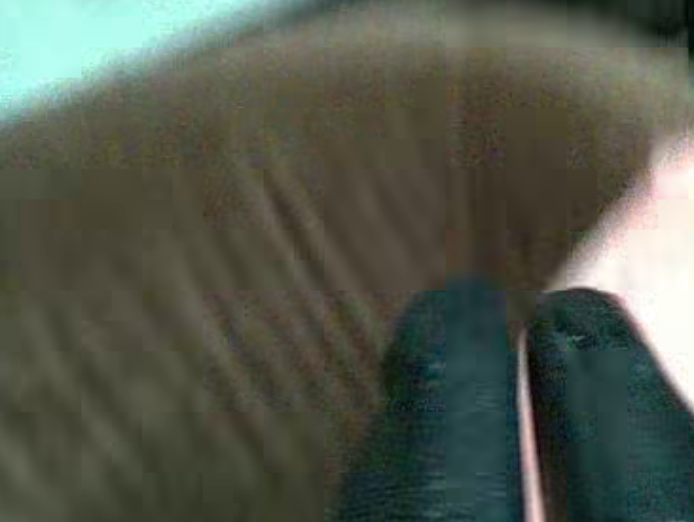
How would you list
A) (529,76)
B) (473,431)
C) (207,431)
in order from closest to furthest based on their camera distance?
(473,431) → (529,76) → (207,431)

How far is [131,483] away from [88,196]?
21.2 cm

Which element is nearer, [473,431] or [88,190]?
[473,431]

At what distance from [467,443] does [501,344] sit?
1.5 cm

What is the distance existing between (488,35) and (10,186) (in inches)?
13.60

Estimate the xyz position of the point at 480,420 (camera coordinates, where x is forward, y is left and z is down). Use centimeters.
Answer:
(6.8, -1.2, 1.4)

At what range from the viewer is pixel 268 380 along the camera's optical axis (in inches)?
23.51

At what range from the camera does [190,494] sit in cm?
61.6

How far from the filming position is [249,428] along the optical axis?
607 mm

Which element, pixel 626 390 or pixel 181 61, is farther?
pixel 181 61

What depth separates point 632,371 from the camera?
0.232 feet

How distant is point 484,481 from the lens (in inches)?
2.49

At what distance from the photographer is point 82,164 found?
0.567m

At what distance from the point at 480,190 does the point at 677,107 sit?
0.148m

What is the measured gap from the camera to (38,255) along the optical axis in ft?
1.843

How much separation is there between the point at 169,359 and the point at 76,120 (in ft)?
0.596

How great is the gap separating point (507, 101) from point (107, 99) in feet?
0.930

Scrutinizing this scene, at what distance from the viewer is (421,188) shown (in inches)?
21.84

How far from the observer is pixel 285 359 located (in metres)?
0.594

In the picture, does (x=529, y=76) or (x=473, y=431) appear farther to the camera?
(x=529, y=76)

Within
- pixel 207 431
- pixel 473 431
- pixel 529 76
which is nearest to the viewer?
pixel 473 431

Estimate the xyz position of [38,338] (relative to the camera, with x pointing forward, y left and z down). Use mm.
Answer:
(564, 209, 54)

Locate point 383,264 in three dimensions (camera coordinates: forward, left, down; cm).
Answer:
(57.5, -2.9, 0.3)
